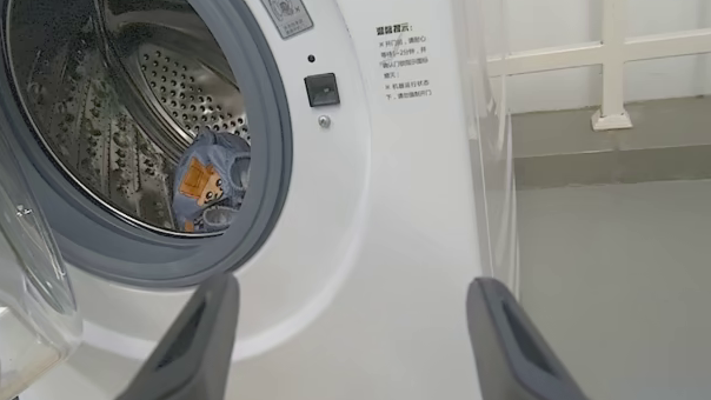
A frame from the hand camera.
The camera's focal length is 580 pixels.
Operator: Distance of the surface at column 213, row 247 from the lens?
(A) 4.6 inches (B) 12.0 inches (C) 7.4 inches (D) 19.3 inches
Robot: D
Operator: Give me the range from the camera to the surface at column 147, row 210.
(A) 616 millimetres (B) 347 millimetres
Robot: A
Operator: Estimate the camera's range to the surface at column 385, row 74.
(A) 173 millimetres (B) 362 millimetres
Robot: B
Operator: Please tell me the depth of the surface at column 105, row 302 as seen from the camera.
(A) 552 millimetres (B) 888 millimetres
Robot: A
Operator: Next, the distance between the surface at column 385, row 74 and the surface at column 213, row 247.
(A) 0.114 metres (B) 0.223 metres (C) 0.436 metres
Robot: B
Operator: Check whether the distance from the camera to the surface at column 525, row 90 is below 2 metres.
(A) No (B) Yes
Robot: B
